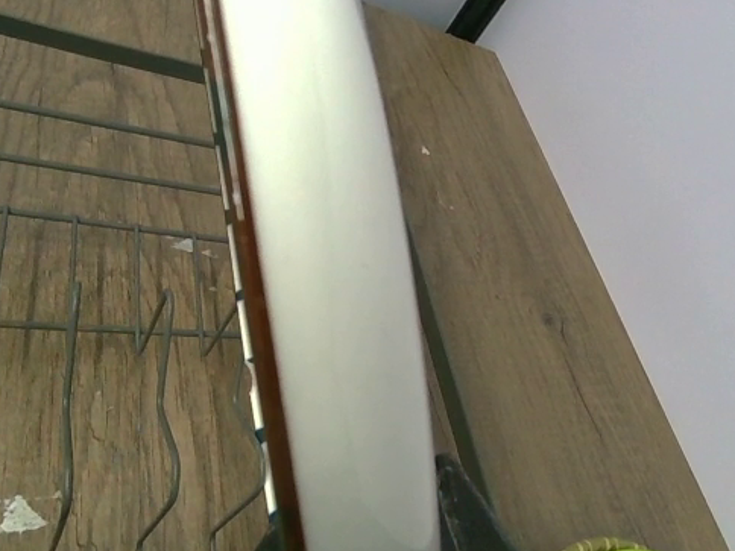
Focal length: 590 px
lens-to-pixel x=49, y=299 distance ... 291 millimeters
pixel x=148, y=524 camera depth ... 257 millimeters
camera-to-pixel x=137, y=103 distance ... 391 millimeters
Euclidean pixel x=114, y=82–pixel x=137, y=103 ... 21 millimeters
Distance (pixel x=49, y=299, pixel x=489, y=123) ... 452 millimeters
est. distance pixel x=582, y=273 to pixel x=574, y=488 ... 211 millimeters
